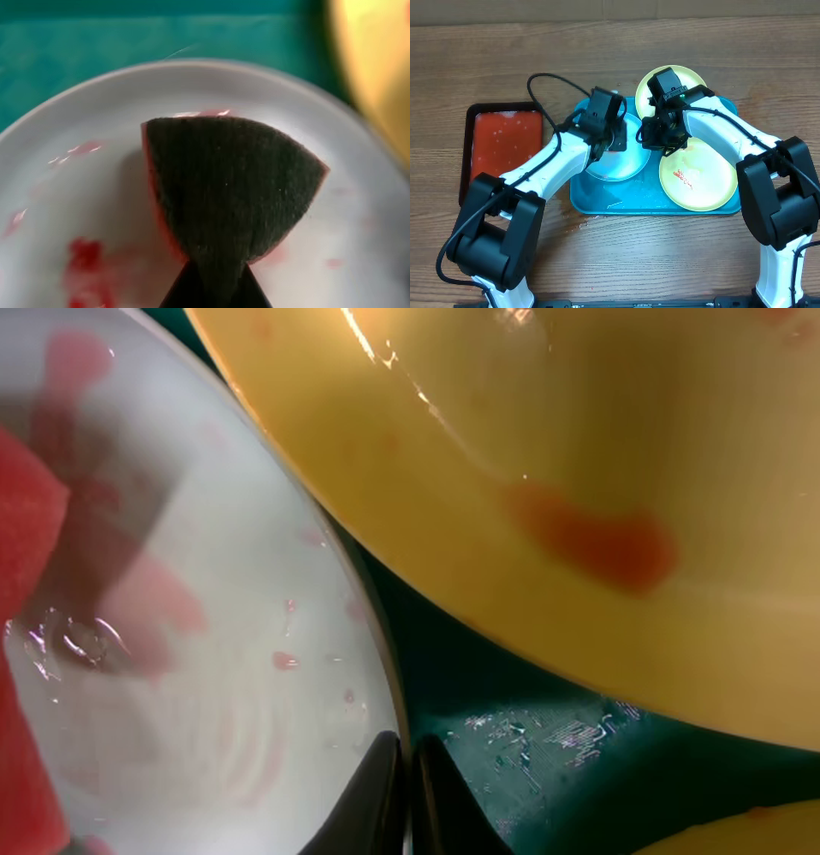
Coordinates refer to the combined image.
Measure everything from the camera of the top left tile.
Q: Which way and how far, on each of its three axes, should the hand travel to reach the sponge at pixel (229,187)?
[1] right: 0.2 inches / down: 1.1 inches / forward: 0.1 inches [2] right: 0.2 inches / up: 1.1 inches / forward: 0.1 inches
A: [2] right: 0.2 inches / up: 1.1 inches / forward: 0.1 inches
